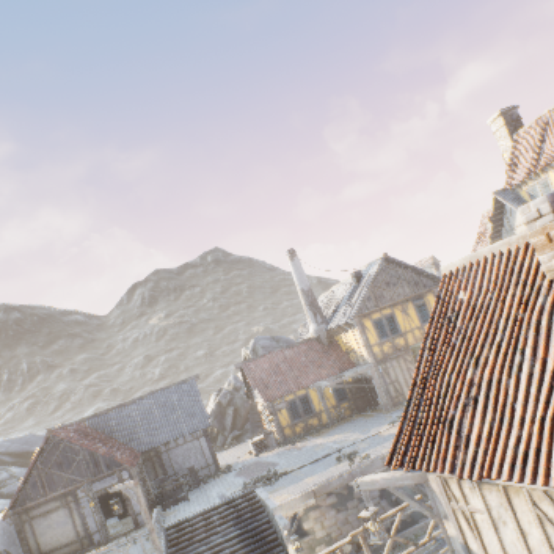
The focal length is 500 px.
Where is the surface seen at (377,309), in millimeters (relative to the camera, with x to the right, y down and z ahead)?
(6141, 2223, 31042)

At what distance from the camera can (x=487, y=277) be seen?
917 centimetres

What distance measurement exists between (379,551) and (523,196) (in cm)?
2180

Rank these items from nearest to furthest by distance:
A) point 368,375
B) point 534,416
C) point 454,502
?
point 534,416 → point 454,502 → point 368,375

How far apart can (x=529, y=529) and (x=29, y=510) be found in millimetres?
23116

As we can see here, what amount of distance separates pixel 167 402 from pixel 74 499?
28.5 ft

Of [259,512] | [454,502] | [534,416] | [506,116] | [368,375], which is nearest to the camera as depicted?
[534,416]

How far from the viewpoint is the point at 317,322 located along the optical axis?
34969 mm

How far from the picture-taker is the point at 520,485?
20.9 feet

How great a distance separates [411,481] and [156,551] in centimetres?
1352

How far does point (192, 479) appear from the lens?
28596mm

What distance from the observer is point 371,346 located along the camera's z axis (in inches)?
1198

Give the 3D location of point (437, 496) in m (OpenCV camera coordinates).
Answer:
(2.63, 3.66, 8.02)

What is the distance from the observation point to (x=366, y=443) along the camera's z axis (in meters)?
23.7

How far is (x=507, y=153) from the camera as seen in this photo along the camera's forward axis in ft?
108

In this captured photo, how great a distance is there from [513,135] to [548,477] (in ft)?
101

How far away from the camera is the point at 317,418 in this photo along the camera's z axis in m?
31.8

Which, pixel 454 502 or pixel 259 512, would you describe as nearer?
pixel 454 502

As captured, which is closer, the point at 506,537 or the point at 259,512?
the point at 506,537

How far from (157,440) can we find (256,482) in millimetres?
7899

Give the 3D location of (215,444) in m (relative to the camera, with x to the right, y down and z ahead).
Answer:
(-4.99, 13.73, 39.24)

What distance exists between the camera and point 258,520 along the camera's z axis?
21259mm

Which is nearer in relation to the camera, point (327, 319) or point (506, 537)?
point (506, 537)
